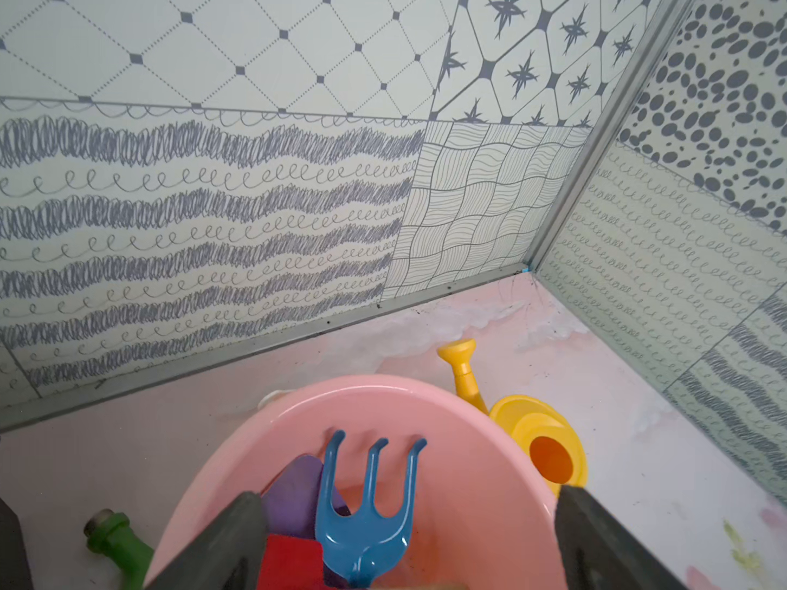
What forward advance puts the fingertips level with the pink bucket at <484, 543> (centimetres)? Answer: approx. 10 centimetres
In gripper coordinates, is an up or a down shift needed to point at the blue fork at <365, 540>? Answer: down
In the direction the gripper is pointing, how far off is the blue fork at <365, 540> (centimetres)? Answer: approx. 9 centimetres
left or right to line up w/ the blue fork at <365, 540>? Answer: left
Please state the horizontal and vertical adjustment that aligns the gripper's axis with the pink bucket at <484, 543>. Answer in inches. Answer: right 2 inches, down 7 inches
